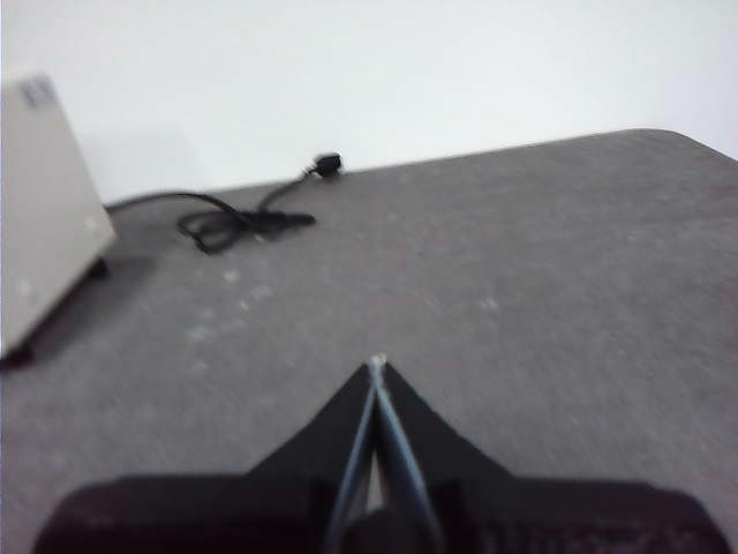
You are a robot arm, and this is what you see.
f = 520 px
Q1. What's the distance to the spot at pixel (x=349, y=419) from the camera position?
(1) 3.8in
(2) 13.6in
(3) 7.2in
(4) 2.0in
A1. (1) 3.8in

Q2. Taking 50in as the threshold, is the spot at pixel (x=662, y=62) beyond it from the camera?
(1) No
(2) Yes
A2. (1) No

Q3. The spot at pixel (x=65, y=90) and the spot at pixel (x=121, y=372): which is further from the camera?
(1) the spot at pixel (x=121, y=372)
(2) the spot at pixel (x=65, y=90)
A3. (2) the spot at pixel (x=65, y=90)

Q4. Tell me: the spot at pixel (x=603, y=106) or the spot at pixel (x=392, y=239), which is nearer the camera?
(1) the spot at pixel (x=392, y=239)
(2) the spot at pixel (x=603, y=106)
A4. (1) the spot at pixel (x=392, y=239)

Q5. How far from the camera would you say the spot at pixel (x=96, y=113) is?
(1) 15.2in
(2) 27.2in
A5. (2) 27.2in

Q6. How far do you reckon the spot at pixel (x=603, y=106) is from the spot at pixel (x=65, y=90)?
(1) 27.9in
(2) 51.6in
A6. (1) 27.9in

